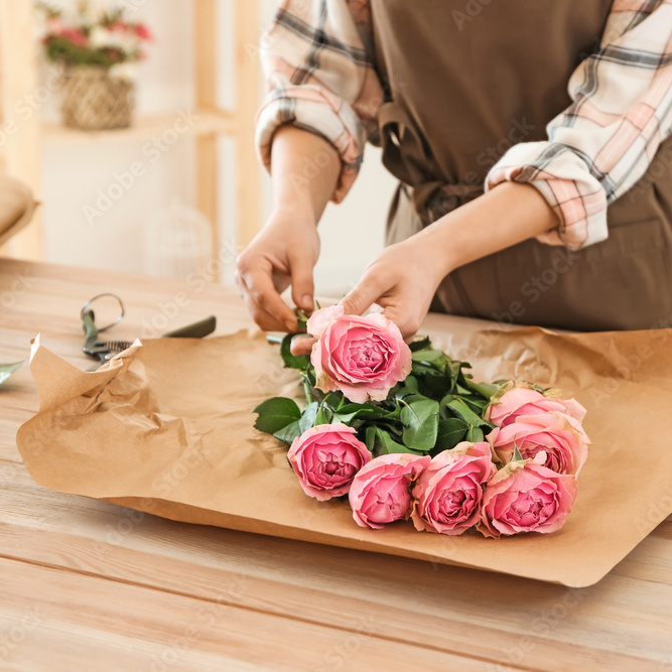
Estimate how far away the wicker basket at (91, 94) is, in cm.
254.5
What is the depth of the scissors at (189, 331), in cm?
102.1
